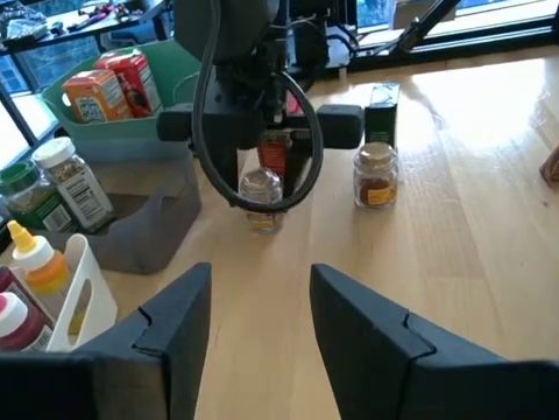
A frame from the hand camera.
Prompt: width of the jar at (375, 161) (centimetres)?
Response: About 3.9 centimetres.

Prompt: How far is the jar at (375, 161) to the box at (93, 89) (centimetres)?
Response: About 38.7 centimetres.

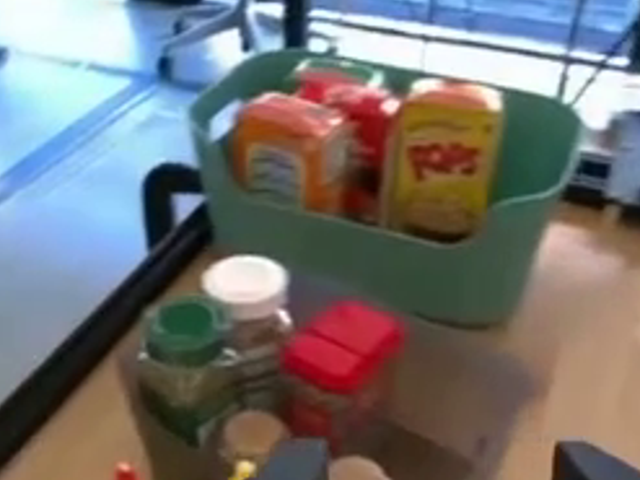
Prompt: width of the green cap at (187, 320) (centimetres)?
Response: About 3.8 centimetres.

